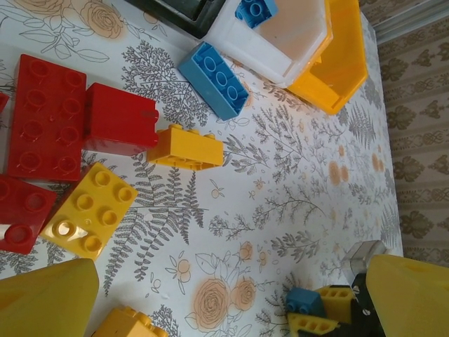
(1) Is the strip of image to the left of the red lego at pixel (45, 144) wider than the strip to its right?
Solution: no
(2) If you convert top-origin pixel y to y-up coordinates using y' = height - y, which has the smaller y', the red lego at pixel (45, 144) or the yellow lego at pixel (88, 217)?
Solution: the yellow lego
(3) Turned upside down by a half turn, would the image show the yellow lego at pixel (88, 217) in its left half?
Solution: no
